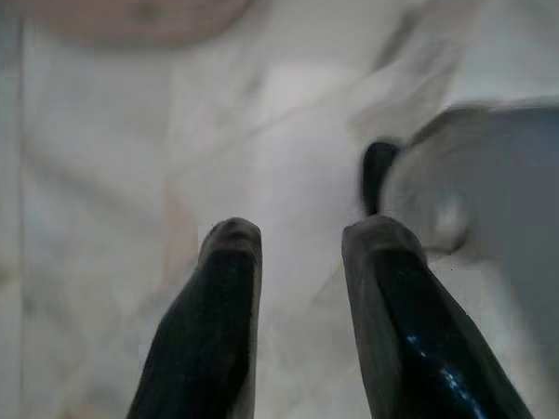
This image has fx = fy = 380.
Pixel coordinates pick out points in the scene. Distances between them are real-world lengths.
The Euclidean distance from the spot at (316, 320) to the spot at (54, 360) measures 0.572 m.
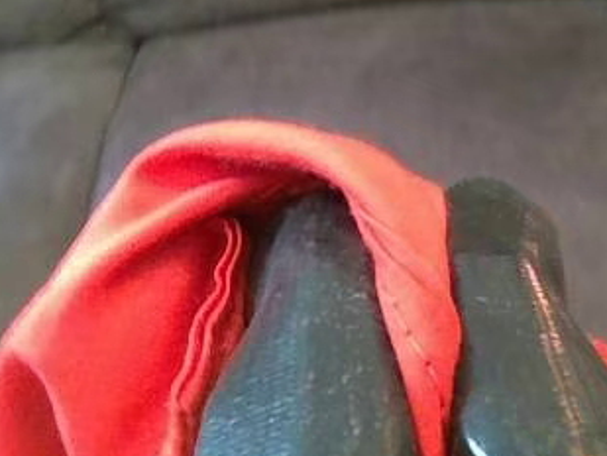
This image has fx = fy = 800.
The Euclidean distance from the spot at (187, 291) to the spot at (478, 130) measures 0.478 m.
